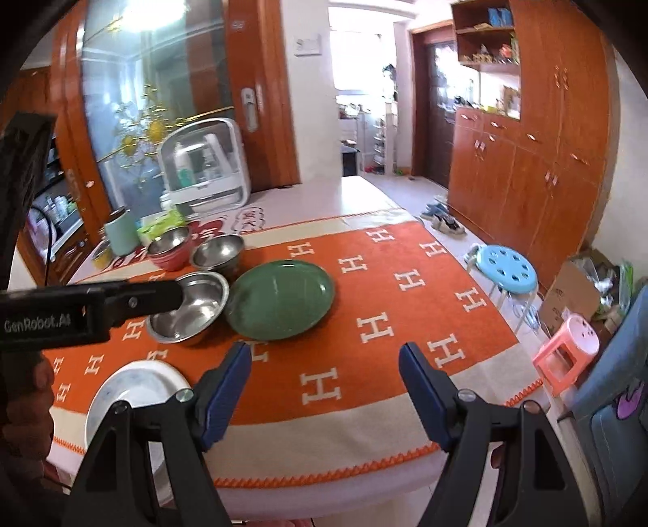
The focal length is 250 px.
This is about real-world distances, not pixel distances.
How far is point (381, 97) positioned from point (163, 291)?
3617 mm

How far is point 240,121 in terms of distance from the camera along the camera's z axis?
2.179 ft

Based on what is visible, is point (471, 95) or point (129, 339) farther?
point (471, 95)

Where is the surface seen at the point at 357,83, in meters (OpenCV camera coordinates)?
(0.428, -2.601, 2.505)

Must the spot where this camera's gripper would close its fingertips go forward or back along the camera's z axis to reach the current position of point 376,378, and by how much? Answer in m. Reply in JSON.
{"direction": "forward", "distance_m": 0.144}

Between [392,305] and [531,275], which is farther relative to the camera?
[531,275]

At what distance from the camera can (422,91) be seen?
2250 millimetres

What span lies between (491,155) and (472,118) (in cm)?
35.2

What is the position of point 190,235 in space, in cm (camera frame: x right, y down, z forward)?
(-29.4, -9.7, 48.1)

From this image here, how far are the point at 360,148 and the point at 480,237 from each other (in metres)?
2.070

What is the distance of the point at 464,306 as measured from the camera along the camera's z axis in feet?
1.124

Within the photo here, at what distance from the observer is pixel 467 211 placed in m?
1.804

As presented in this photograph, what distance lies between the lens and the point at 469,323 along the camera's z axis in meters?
0.315

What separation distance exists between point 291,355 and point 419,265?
0.275 m

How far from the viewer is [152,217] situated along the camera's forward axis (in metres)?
0.574

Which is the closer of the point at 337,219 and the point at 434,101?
the point at 337,219

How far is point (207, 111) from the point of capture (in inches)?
24.54

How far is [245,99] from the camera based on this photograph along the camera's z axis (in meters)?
0.615

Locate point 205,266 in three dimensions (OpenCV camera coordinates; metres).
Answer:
(-0.222, -0.025, 0.423)

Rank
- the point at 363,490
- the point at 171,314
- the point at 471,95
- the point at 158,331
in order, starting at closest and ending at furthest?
1. the point at 363,490
2. the point at 158,331
3. the point at 171,314
4. the point at 471,95

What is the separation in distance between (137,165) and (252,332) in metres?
0.846

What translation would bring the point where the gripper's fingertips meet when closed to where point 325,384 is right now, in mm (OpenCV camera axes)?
(-1, 87, 144)

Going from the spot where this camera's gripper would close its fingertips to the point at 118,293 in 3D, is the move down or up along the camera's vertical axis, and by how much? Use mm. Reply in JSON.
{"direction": "up", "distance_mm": 30}

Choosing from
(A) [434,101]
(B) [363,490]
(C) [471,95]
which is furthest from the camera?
(A) [434,101]

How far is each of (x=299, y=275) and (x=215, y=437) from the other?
0.355 m

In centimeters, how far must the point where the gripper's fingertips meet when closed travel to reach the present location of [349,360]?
18.1

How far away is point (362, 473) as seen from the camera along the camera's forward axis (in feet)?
0.614
